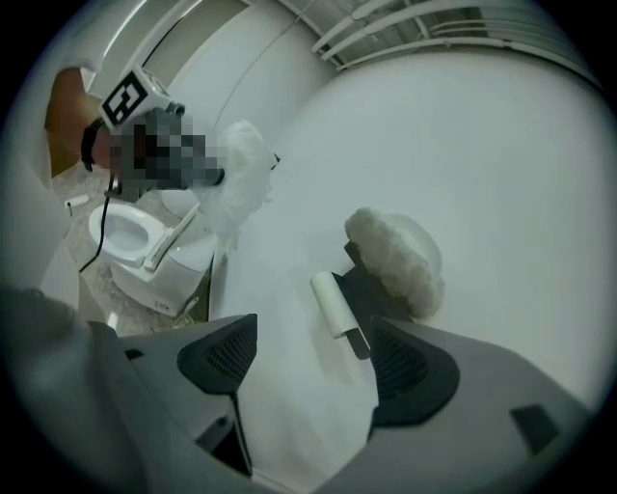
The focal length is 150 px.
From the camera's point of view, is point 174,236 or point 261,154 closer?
point 261,154

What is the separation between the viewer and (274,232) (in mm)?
585

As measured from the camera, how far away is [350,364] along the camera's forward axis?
218 millimetres

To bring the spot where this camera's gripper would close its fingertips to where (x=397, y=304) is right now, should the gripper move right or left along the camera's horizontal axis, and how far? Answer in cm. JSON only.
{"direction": "right", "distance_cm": 10.6}

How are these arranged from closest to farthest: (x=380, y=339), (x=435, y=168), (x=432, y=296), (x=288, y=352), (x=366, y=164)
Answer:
(x=380, y=339)
(x=432, y=296)
(x=435, y=168)
(x=288, y=352)
(x=366, y=164)

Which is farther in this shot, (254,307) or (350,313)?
(254,307)

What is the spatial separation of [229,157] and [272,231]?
47.6 centimetres

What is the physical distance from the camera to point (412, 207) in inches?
9.99

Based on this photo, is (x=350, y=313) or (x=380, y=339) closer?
(x=380, y=339)

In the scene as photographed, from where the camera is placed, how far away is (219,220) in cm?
15.3

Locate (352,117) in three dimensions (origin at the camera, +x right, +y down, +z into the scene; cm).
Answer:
(20.3, -60.5, 54.7)

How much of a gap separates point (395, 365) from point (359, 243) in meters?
0.144

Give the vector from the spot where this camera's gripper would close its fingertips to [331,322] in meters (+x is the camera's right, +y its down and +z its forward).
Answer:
(0.035, 0.048, 0.066)

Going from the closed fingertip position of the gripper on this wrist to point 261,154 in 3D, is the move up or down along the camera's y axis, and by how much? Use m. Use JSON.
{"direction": "up", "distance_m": 0.150}

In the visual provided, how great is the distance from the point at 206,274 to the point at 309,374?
115.6cm

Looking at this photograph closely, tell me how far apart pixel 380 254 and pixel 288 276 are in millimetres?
315

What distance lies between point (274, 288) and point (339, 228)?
0.278 meters

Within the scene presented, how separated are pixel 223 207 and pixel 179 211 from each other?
1.593 meters

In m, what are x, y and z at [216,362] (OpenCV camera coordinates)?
(-0.041, 0.052, 0.047)

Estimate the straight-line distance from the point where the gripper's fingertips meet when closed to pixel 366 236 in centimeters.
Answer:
11.9

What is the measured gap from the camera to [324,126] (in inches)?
27.82

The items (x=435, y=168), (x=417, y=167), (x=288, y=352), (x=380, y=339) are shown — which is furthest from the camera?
(x=288, y=352)

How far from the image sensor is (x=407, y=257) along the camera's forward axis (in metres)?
0.142

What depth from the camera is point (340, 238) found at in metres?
0.350

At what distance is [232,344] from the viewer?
0.200 feet

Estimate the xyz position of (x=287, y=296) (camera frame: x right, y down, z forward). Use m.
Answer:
(-0.062, 0.148, 0.395)

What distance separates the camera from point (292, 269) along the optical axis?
423mm
